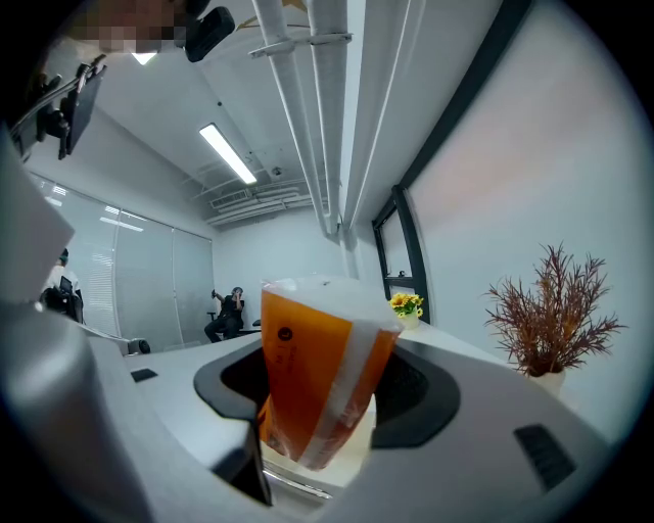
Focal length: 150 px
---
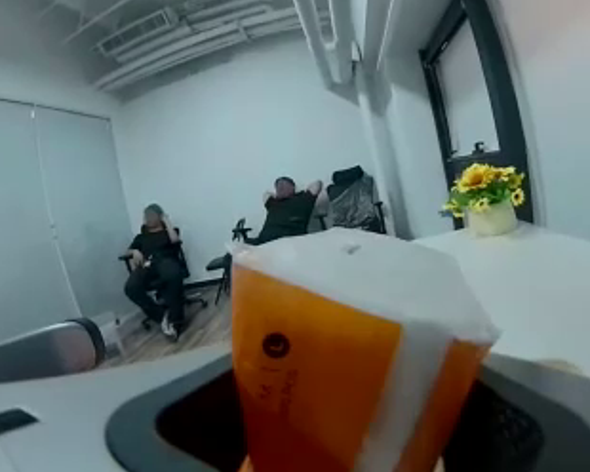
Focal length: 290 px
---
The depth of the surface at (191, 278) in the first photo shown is 8.3 ft.
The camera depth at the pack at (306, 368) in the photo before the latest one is 0.2 ft.
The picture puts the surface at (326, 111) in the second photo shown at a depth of 9.8 ft.
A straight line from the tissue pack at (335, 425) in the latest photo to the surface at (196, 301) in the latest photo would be 11.4 ft long.
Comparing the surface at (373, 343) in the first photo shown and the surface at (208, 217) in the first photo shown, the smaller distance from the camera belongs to the surface at (373, 343) in the first photo shown.
